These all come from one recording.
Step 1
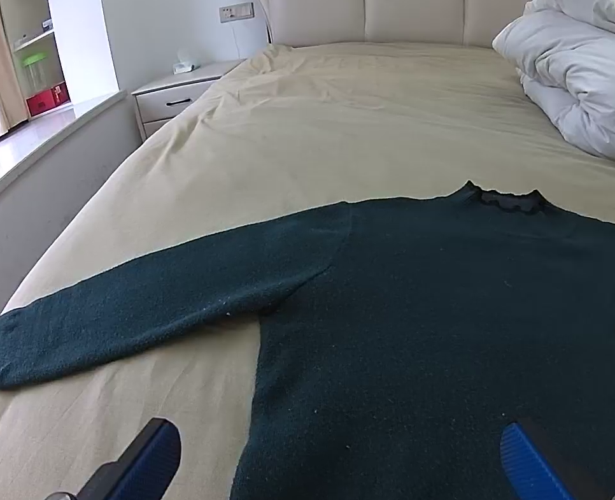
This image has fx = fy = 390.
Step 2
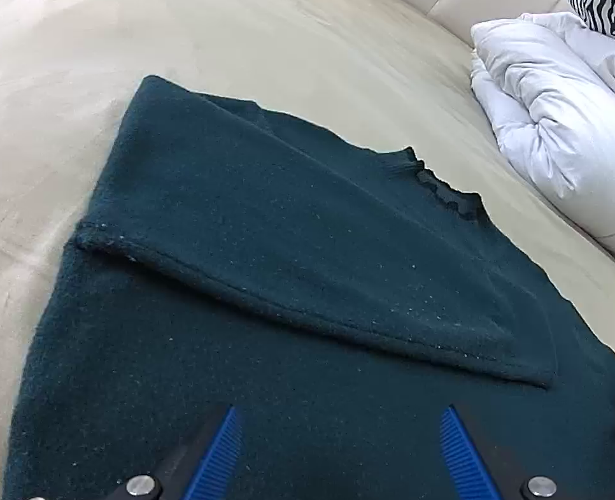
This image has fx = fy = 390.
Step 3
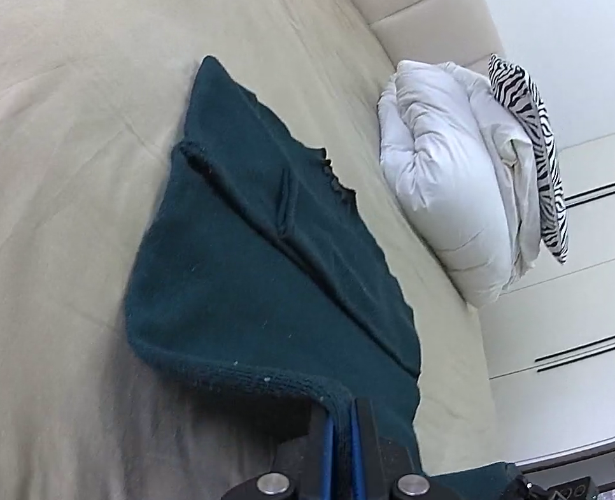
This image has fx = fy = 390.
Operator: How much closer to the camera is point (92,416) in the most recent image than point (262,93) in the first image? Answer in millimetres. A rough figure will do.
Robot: 730mm
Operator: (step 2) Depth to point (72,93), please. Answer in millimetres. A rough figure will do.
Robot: 204mm
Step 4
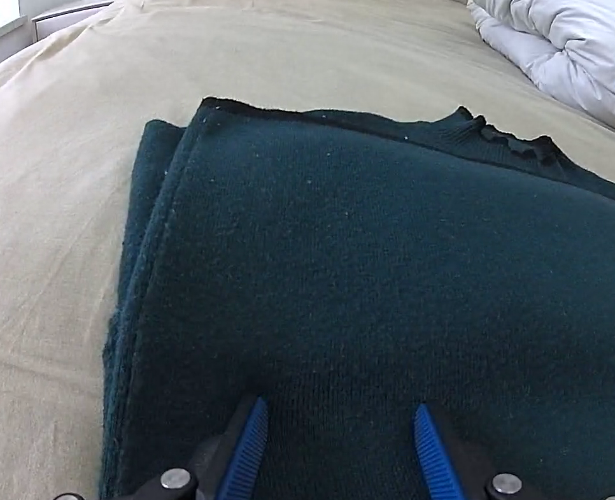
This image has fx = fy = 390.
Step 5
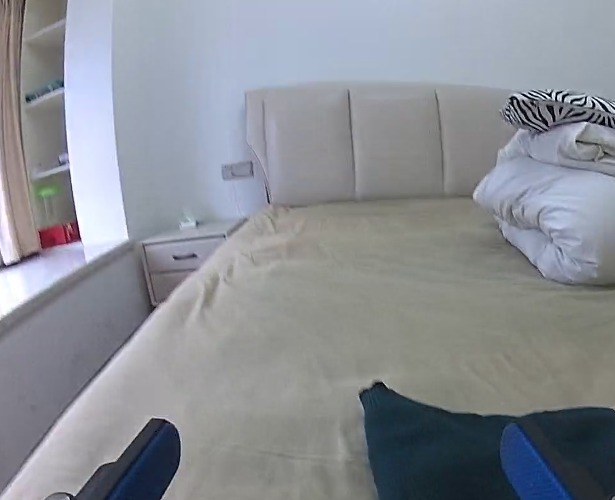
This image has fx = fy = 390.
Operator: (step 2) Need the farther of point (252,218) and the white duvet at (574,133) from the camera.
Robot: The white duvet at (574,133)
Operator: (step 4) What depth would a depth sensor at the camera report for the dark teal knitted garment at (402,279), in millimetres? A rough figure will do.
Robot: 142mm
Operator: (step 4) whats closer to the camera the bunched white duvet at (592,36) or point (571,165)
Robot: Point (571,165)
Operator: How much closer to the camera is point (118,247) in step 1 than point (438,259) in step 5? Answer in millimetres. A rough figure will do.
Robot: 500mm
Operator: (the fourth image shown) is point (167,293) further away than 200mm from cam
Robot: No
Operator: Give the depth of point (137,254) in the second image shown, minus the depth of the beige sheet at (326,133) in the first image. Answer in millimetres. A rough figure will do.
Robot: -469mm
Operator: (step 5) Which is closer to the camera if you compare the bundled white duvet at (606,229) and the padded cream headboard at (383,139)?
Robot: The bundled white duvet
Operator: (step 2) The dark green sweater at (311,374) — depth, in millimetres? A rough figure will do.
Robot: 165mm
